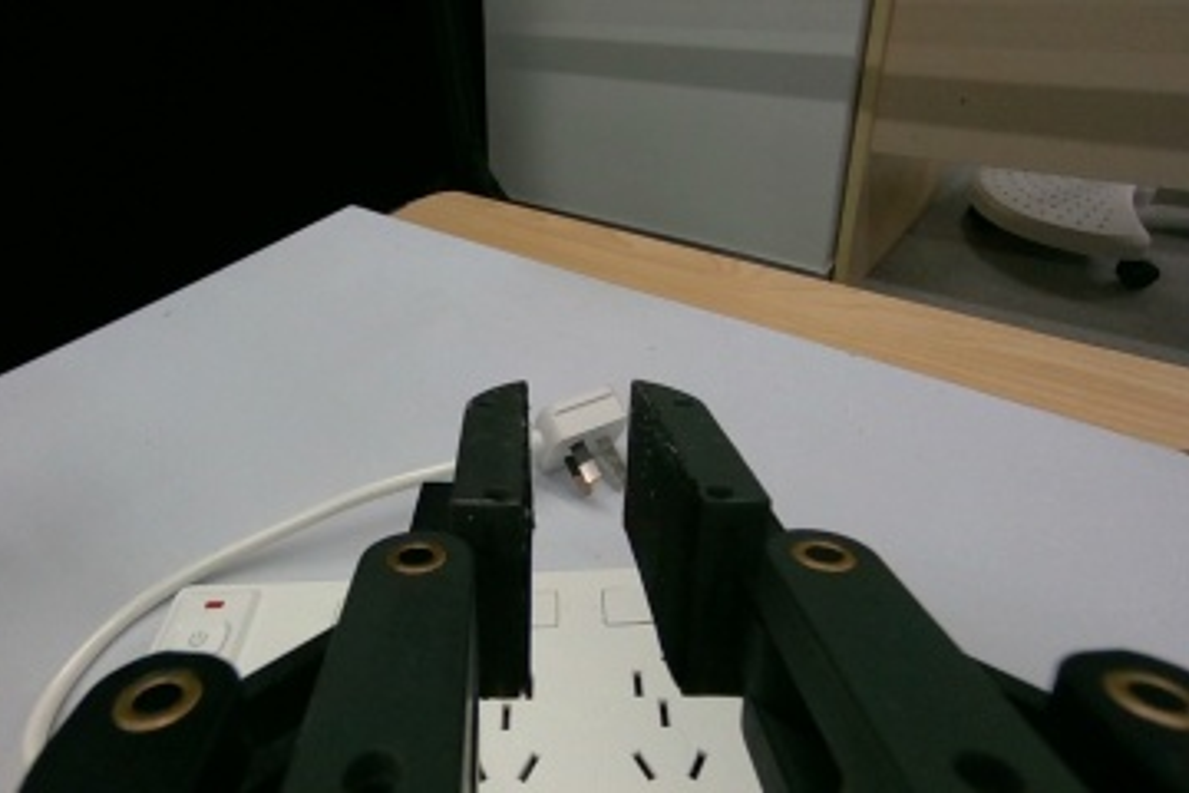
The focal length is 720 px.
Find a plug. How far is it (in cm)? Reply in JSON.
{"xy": [579, 424], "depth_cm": 28.6}
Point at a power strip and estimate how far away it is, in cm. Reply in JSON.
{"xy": [609, 731], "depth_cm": 19.3}
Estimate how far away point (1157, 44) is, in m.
1.013
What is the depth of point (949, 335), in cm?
38.8
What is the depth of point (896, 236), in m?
1.572
